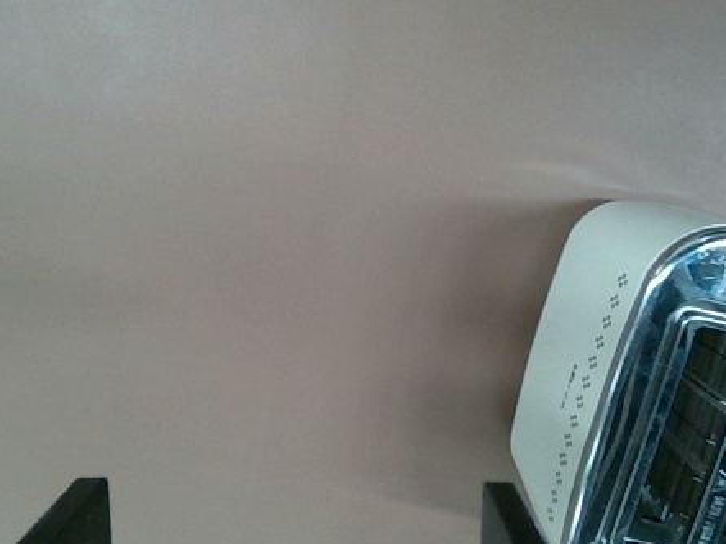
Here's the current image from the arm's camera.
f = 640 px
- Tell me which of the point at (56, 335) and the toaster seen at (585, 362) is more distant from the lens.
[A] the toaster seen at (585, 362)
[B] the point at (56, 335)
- B
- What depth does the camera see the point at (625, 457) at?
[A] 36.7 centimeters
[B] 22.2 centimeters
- A
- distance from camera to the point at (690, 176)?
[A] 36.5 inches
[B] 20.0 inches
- B
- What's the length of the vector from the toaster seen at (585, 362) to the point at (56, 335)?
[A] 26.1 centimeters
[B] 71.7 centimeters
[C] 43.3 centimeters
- C
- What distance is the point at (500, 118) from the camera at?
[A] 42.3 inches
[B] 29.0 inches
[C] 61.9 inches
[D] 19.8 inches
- D
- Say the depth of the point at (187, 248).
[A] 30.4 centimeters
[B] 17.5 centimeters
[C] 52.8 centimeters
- C
